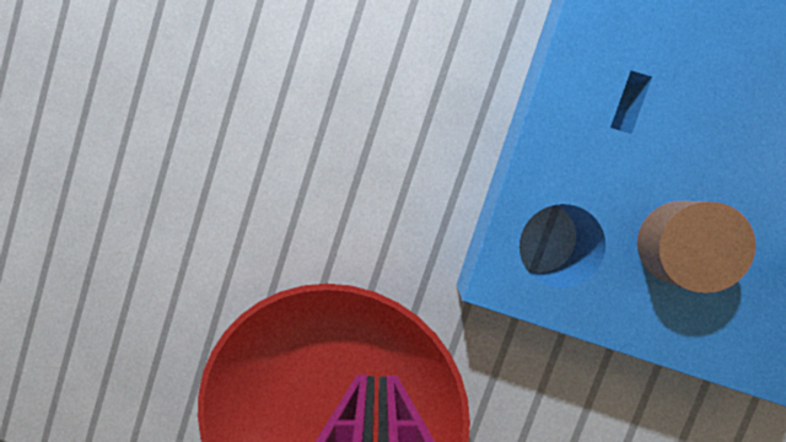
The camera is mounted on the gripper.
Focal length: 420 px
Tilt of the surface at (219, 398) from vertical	35 degrees
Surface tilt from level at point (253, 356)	41 degrees
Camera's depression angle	84 degrees
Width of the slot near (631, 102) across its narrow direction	9 mm
